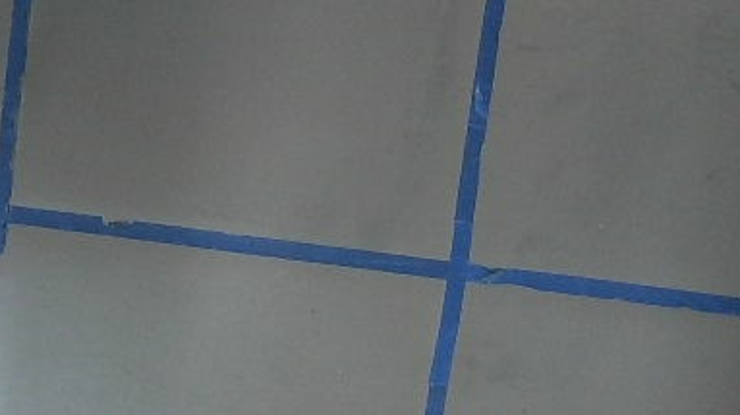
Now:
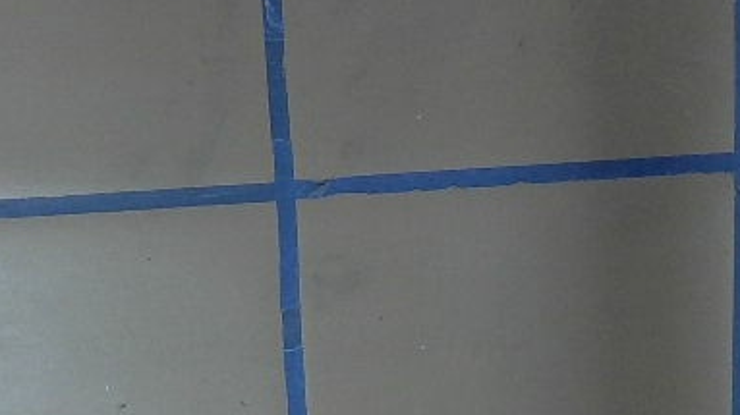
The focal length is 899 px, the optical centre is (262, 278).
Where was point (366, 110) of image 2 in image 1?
[550, 210]
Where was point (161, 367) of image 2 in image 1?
out of view
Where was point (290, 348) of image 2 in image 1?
out of view
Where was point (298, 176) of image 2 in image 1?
[472, 260]
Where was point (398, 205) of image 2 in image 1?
[563, 306]
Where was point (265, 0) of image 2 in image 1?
[476, 88]
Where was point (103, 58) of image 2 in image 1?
[309, 112]
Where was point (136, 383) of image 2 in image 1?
out of view
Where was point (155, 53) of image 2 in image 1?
[360, 116]
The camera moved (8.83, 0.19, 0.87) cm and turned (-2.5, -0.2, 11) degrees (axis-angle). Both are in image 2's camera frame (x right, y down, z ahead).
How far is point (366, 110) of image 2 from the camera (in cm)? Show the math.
Match in image 1: (550, 210)
Lens distortion: small
With the camera's turn undone = (550, 210) rotated by (2.5, 0.2, -11) degrees = (533, 116)
Parallax in x = 533 − 366 = 167 px
Pixels from centre = 533 − 262 = 271 px
Depth = (focal length × move right − pixels from centre × move ahead) / parallax = (899 × 8.83 − 271 × 0.87) / 167 = (7938.17 − 235.77) / 167 = 7702.4 / 167 = 46.1 cm
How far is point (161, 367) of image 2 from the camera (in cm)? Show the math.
Match in image 1: out of view, so can't triangulate
Depth ≈ 48.1 cm
